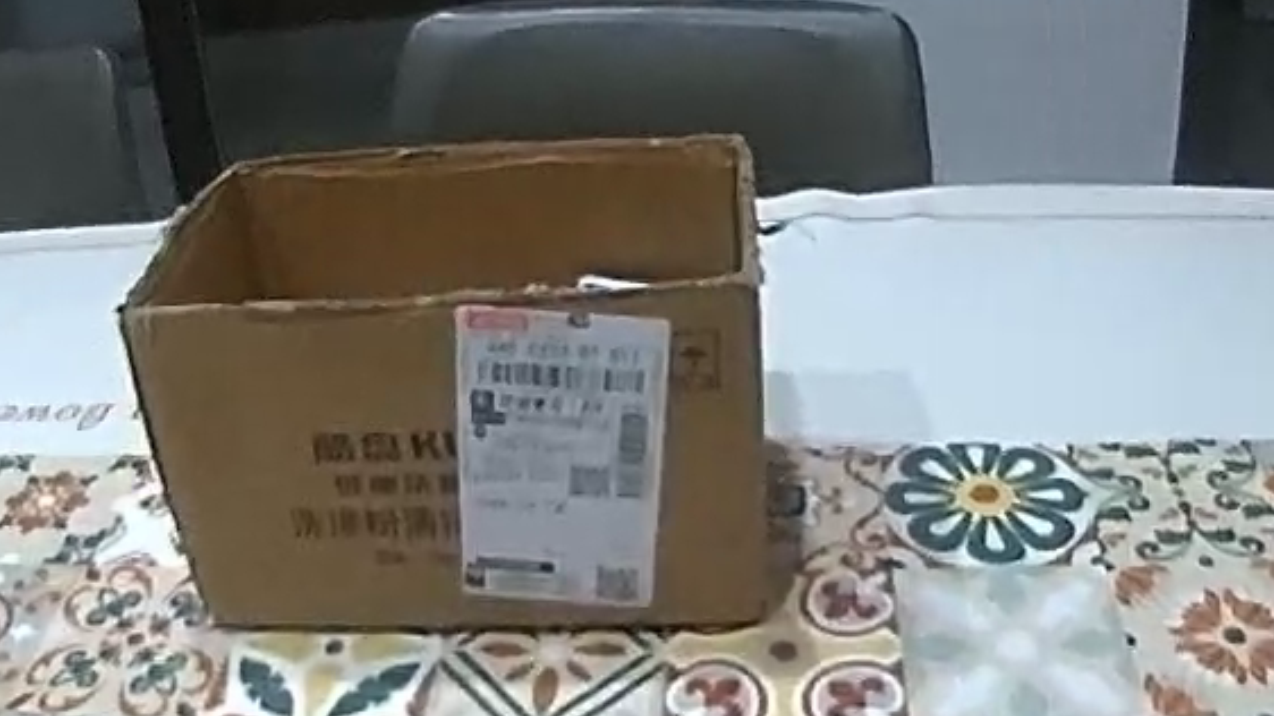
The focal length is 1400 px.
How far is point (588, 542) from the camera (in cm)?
52.0
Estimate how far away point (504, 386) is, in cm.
48.4
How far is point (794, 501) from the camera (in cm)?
61.6
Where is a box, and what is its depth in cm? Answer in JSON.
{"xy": [431, 390], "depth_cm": 48.6}
